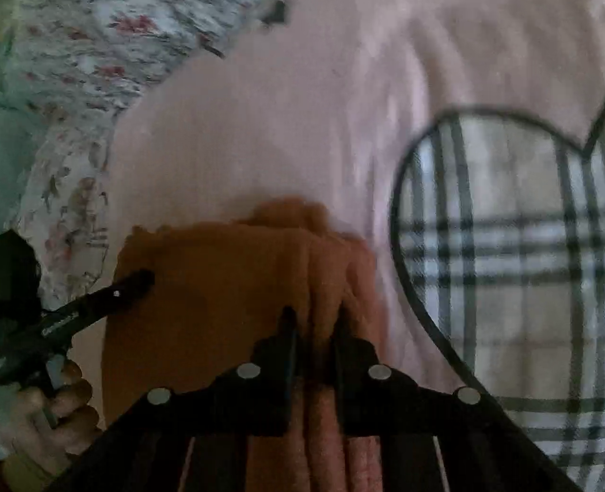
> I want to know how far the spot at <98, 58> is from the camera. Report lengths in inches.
10.9 inches.
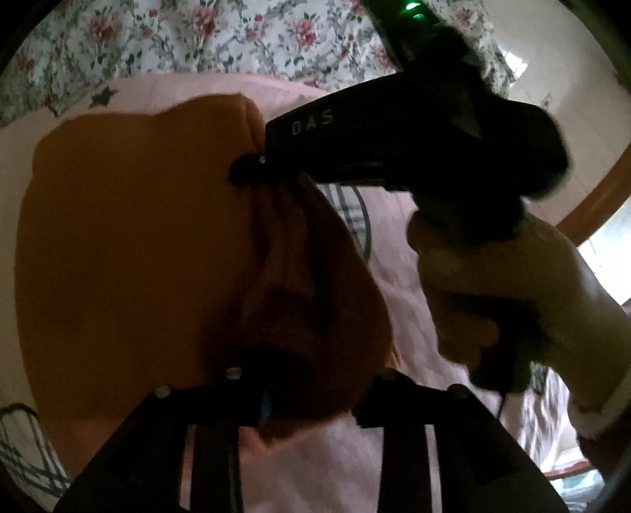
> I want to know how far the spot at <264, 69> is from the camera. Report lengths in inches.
10.0 inches.
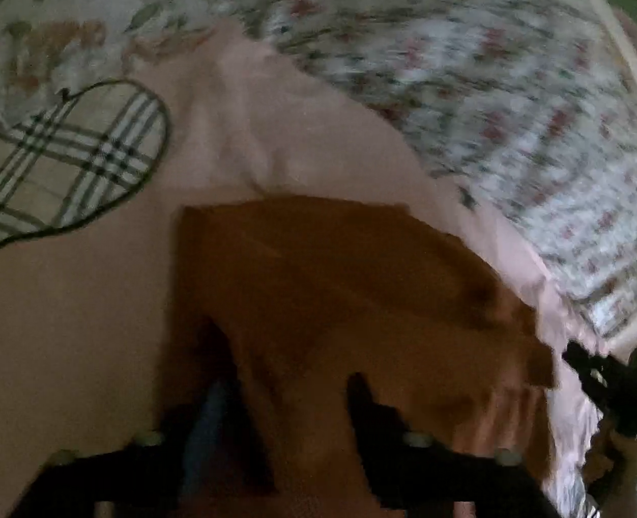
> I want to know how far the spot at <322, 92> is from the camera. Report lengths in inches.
12.0 inches.
